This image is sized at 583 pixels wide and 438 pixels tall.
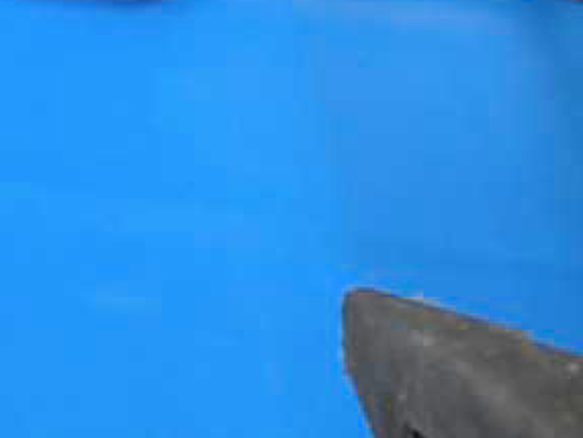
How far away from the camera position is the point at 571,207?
659mm

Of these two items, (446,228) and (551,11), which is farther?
(551,11)

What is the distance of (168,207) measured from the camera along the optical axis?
59.3cm

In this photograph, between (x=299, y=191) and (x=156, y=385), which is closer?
(x=156, y=385)

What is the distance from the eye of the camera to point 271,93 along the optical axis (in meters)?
0.67

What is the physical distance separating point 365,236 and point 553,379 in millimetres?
496

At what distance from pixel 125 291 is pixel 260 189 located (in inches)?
3.89

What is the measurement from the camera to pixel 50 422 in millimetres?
484

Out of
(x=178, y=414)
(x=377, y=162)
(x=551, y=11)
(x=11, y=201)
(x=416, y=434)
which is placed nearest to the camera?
(x=416, y=434)

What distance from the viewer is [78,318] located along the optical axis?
0.53 meters

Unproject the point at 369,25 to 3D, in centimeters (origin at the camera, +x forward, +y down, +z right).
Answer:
(73.9, -10.6, 4.2)

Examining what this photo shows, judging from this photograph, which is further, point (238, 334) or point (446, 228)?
point (446, 228)

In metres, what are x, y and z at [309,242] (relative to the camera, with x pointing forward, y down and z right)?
(0.596, 0.011, 0.008)

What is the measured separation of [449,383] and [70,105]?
52.9 centimetres

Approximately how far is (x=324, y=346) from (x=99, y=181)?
13.0 centimetres

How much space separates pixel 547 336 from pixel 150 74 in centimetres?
23.1

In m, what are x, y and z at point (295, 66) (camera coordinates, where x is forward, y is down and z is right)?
(0.696, -0.079, 0.002)

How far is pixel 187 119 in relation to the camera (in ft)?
2.11

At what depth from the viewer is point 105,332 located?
1.725 feet

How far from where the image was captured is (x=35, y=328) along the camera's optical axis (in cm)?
51.8

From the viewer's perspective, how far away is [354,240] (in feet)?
1.98

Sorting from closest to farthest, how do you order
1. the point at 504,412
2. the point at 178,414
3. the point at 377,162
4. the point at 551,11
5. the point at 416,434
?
the point at 504,412 → the point at 416,434 → the point at 178,414 → the point at 377,162 → the point at 551,11

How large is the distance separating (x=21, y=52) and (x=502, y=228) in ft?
0.82
